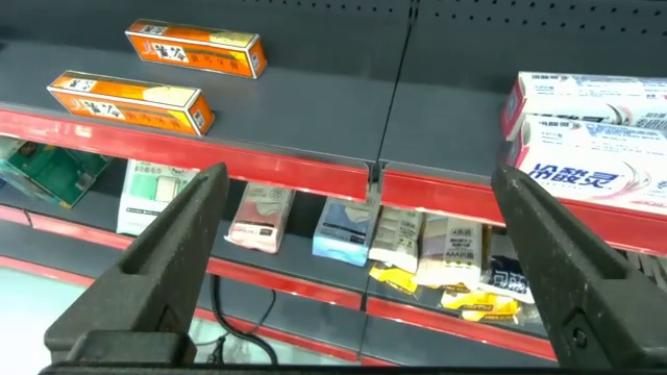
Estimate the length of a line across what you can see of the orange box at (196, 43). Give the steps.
Real size ≈ 5.4 cm
Edges: (192, 67), (199, 27)
Apparent size = sqrt((199 - 192)^2 + (67 - 27)^2) = 41 px
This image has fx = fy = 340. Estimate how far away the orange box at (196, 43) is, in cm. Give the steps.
Depth = focal length * real size / apparent size = 340 * 5.4 / 41 = 44.8 cm
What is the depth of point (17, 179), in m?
0.770
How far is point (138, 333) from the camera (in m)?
0.066
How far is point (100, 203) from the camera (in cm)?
85.0
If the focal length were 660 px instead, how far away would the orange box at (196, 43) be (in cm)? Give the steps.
Depth = focal length * real size / apparent size = 660 * 5.4 / 41 = 86.9 cm
